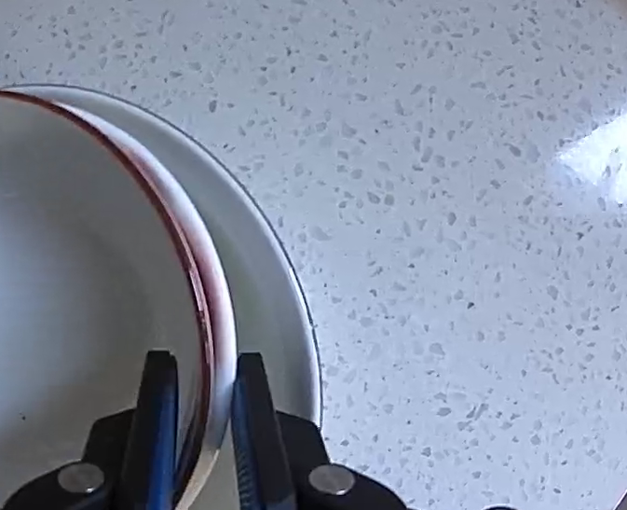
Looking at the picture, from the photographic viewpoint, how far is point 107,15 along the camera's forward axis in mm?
190

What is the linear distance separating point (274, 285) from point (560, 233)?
0.344 feet

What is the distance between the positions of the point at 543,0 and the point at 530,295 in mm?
105

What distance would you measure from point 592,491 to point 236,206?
0.536 ft

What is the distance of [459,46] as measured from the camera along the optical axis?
18.5 centimetres

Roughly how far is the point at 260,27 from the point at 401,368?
0.409 feet

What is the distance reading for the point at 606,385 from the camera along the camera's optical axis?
0.590 ft

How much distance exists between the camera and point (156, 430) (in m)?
0.091

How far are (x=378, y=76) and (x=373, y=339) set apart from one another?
0.087m

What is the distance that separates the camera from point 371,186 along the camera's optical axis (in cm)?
18.5

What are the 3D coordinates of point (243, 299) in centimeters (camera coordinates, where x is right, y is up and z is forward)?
(-1.7, -1.1, 14.1)

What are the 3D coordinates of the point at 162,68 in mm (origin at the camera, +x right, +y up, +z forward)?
(-52, 66, 188)

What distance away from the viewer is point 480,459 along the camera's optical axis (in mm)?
181

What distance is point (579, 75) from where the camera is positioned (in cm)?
18.3

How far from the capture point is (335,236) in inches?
7.27

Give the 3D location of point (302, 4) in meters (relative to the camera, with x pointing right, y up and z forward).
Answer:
(-0.001, 0.088, 0.187)

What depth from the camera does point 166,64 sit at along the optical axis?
0.188 metres

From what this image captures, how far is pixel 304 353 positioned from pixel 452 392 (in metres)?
0.070
